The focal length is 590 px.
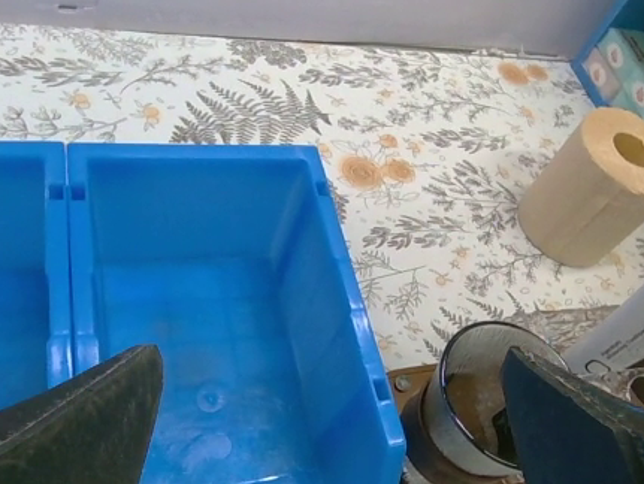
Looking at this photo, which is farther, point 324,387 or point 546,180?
point 546,180

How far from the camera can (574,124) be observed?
27.33 inches

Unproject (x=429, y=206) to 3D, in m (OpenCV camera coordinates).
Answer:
(0.101, -0.032, 0.549)

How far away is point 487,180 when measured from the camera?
0.593 metres

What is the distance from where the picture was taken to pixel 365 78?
63.6cm

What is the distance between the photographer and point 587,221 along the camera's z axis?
50.7 centimetres

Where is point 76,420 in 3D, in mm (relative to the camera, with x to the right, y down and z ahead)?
(-43, 31, 101)

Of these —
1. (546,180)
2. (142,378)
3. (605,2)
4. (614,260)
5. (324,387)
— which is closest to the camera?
(142,378)

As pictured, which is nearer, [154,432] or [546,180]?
[154,432]

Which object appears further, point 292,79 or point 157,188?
point 292,79

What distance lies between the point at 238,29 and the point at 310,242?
34.7cm

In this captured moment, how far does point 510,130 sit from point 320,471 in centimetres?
44.2

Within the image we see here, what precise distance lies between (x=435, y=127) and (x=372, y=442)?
1.322 feet

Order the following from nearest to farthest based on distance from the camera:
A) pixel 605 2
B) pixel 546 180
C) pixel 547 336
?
pixel 547 336 → pixel 546 180 → pixel 605 2

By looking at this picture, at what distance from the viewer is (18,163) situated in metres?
0.329

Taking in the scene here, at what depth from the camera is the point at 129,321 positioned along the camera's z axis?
403 mm

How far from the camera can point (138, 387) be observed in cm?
13.2

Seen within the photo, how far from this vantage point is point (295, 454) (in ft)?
1.239

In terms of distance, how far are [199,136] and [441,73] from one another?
303 millimetres

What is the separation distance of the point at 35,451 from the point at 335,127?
0.513 metres

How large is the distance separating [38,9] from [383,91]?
33.8 centimetres

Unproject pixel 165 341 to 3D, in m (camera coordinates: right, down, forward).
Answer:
(-0.108, 0.069, 0.402)

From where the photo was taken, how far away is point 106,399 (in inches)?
4.49
